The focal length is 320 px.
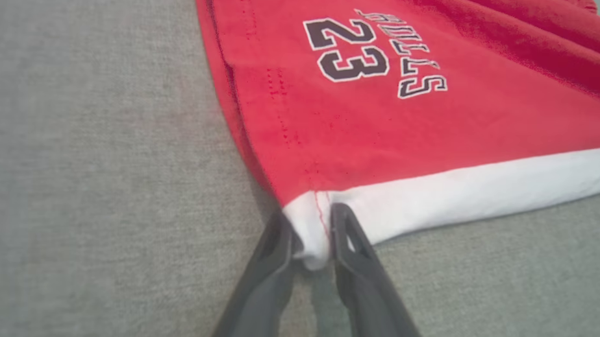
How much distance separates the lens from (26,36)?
112 mm

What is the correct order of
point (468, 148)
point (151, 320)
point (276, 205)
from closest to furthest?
point (151, 320) < point (276, 205) < point (468, 148)

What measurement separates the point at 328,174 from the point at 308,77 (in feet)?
0.144

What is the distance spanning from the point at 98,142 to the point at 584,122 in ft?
0.734

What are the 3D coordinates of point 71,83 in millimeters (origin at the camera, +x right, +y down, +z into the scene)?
(-75, -28, 107)

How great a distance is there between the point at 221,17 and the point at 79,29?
2.07 inches

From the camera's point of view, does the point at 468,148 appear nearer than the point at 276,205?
No

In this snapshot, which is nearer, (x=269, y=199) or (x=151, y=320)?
(x=151, y=320)

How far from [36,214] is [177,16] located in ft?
0.309

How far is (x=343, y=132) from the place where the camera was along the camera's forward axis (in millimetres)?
120

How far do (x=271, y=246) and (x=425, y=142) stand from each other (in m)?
0.081

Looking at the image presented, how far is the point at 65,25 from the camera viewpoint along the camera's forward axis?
119 mm

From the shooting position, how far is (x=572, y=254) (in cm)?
13.1

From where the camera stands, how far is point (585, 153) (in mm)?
150

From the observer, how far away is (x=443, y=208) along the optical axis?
0.115 meters

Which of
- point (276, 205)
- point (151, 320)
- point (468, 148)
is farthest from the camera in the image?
point (468, 148)

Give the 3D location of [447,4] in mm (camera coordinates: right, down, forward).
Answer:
(86, -96, 180)

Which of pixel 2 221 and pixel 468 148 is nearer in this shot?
pixel 2 221

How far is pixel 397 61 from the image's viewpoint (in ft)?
0.468

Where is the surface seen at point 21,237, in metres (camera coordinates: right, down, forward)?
(-0.071, 0.018, 0.082)

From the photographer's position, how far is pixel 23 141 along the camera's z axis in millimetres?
93

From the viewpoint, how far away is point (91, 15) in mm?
126

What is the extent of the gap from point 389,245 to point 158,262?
72mm
